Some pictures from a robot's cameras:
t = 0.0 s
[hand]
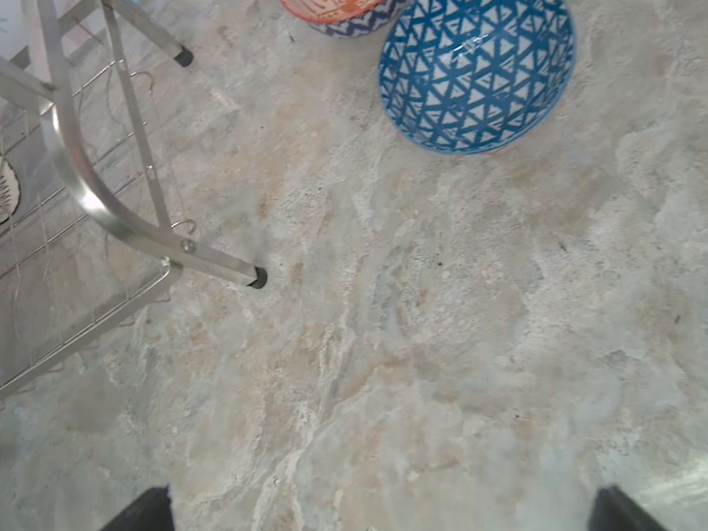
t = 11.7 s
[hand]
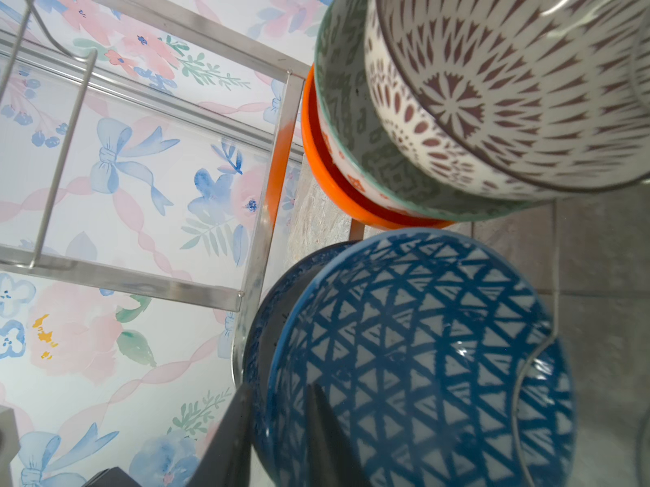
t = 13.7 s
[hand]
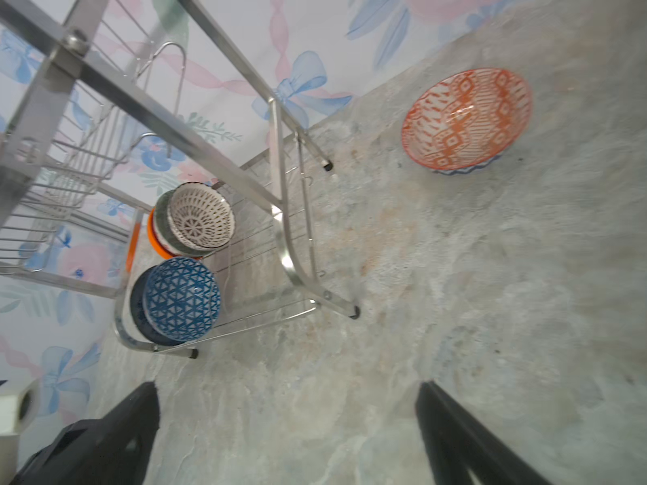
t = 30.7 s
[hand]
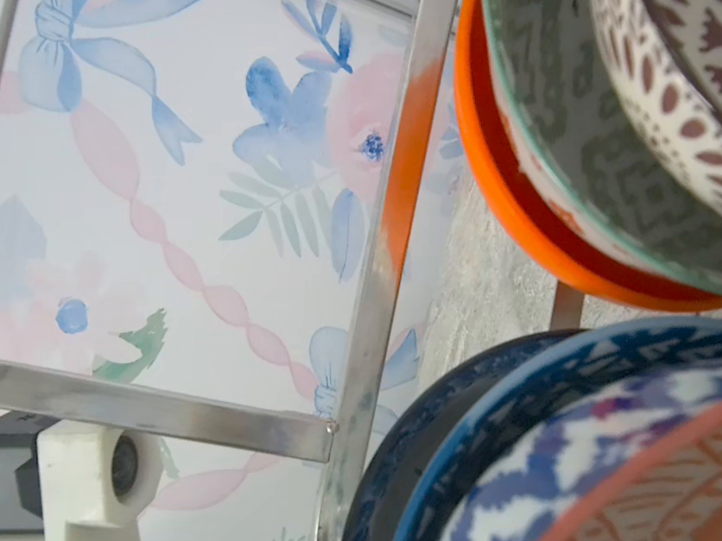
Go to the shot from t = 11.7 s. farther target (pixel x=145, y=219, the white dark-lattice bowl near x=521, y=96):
pixel x=145, y=219
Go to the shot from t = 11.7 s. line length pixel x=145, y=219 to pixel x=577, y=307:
60 cm
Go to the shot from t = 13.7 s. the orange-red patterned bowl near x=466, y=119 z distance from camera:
35 cm
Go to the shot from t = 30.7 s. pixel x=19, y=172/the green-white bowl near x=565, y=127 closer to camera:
the green-white bowl near x=565, y=127
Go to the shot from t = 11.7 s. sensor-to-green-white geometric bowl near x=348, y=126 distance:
11 cm
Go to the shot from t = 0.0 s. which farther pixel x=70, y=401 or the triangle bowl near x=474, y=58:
pixel x=70, y=401
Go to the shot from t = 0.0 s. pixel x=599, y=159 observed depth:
27 cm
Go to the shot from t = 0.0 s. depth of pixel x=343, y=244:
33 cm
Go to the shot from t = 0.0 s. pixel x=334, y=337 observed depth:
32 cm
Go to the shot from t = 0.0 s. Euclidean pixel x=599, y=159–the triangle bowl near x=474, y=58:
11 cm
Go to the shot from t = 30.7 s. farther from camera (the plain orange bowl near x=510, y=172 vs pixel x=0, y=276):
pixel x=0, y=276
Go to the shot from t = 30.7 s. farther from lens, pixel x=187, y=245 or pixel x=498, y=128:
pixel x=187, y=245
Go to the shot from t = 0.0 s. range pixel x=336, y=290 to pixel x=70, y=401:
26 cm
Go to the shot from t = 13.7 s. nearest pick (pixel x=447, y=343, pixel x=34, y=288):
pixel x=447, y=343
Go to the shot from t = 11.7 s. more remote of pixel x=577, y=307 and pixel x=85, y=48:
pixel x=85, y=48
